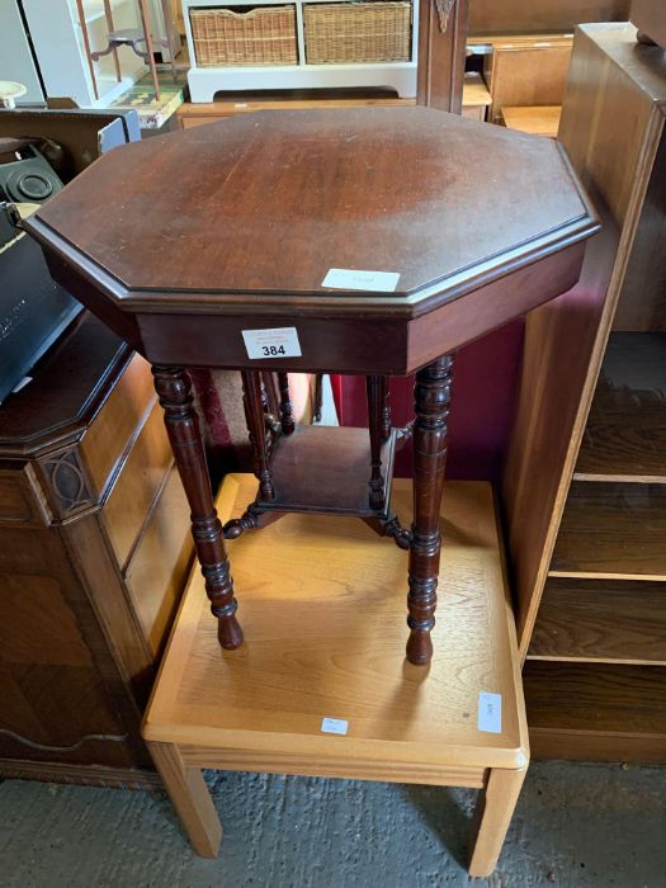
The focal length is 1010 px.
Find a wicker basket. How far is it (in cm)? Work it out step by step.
Location: (244, 36)
Opposite edges: (192, 36), (294, 36)
Size in the image = 294 - 192 = 102 px
Physical size ≈ 33.0 cm
Distance = focal length · physical size / size in the image = 1010 · 33.0 / 102 = 326.8 cm
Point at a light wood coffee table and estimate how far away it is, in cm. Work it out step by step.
Location: (349, 669)
Opposite edges: (155, 688), (516, 653)
Size in the image = √((516 - 155)² + (688 - 653)²) = 363 px
Physical size ≈ 56.2 cm
Distance = focal length · physical size / size in the image = 1010 · 56.2 / 363 = 156.4 cm
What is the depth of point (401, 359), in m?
1.110
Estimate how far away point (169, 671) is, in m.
1.567
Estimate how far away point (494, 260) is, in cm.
111.6
